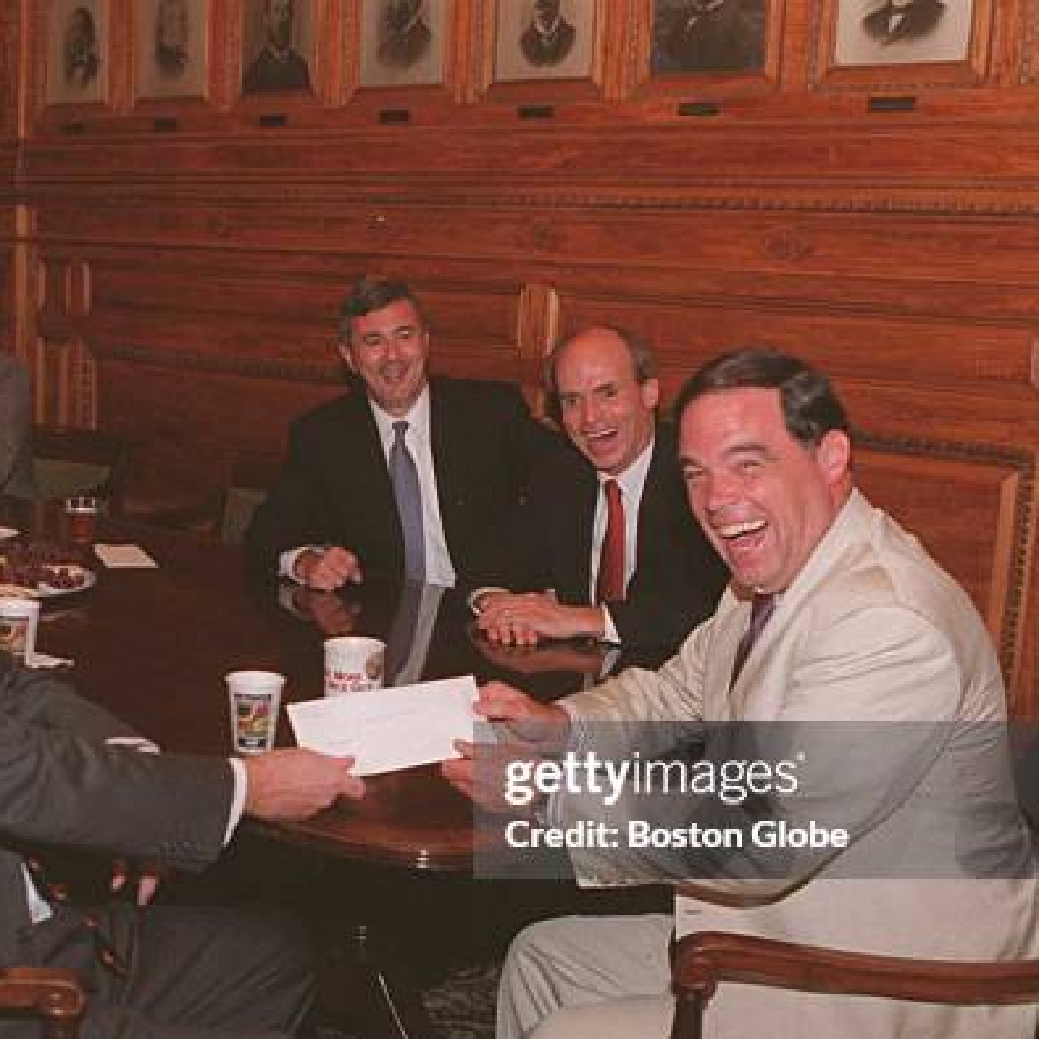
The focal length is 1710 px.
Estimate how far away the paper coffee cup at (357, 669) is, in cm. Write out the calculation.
Endpoints: (322, 663), (385, 663)
Physical span ~ 9.7 cm
Apparent span = 385 - 322 = 63 px
Depth = focal length * physical span / apparent span = 1710 * 9.7 / 63 = 263.3 cm
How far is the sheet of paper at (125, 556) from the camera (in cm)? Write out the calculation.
Endpoints: (96, 556), (152, 556)
Physical span ~ 12.7 cm
Apparent span = 152 - 96 = 56 px
Depth = focal length * physical span / apparent span = 1710 * 12.7 / 56 = 387.8 cm
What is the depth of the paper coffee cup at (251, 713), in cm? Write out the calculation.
Endpoints: (254, 669), (254, 754)
Physical span ~ 11.9 cm
Apparent span = 754 - 669 = 85 px
Depth = focal length * physical span / apparent span = 1710 * 11.9 / 85 = 239.4 cm
